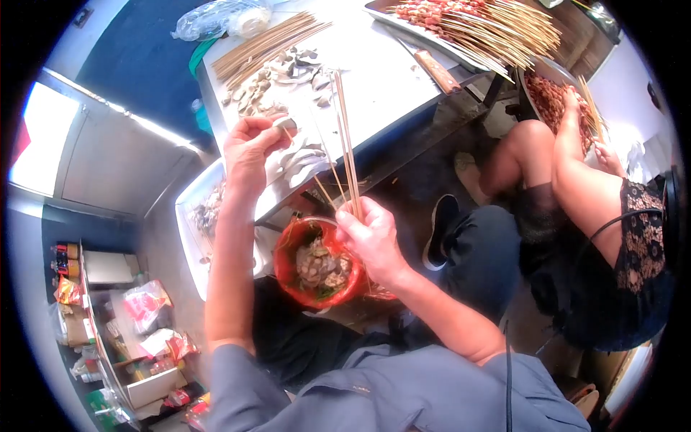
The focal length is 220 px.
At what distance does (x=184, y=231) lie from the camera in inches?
22.64

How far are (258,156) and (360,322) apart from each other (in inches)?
27.22

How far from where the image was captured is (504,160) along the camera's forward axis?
1.380 feet

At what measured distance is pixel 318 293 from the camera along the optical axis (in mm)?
596

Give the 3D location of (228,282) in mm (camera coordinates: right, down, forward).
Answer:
(-159, 84, 267)

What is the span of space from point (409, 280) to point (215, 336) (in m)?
0.295

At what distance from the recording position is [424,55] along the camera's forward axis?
11.70 inches

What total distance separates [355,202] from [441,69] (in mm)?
280

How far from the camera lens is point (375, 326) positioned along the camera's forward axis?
734 millimetres

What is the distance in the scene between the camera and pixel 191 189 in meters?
0.603

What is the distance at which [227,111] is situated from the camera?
39.1cm

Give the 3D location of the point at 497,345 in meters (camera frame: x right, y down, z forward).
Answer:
(0.236, 0.191, 0.239)

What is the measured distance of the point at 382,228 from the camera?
28.6cm

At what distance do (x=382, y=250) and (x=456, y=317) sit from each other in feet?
0.478

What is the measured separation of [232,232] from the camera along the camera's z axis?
26.9 cm

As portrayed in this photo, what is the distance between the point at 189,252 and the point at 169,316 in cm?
79.9

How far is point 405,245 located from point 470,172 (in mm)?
367

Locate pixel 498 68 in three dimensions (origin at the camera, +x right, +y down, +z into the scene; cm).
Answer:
(26.1, -25.8, 23.4)
